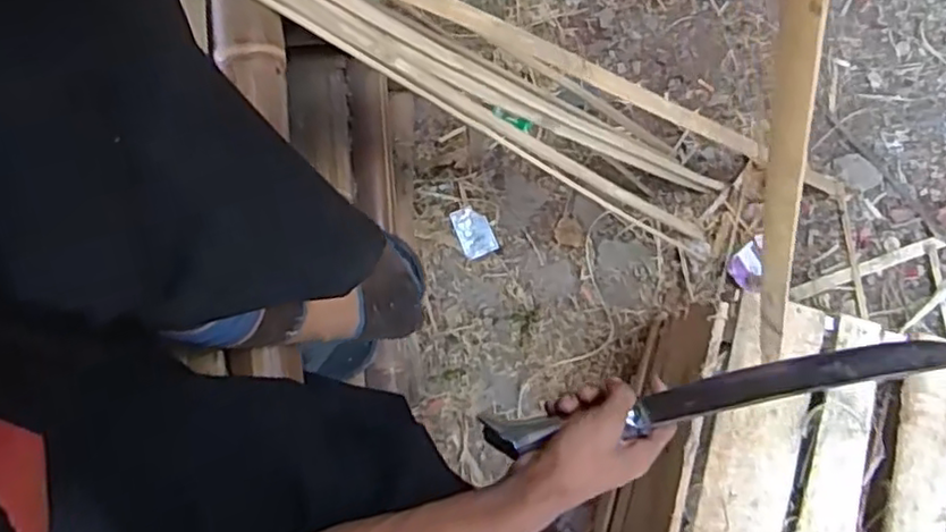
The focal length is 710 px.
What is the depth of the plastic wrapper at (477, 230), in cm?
123.5
